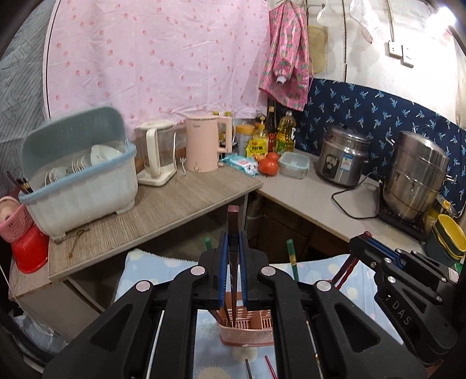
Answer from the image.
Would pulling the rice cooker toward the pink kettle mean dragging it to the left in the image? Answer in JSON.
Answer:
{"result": "yes"}
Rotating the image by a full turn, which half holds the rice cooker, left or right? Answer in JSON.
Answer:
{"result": "right"}
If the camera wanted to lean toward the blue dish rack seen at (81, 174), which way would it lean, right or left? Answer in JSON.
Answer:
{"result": "left"}
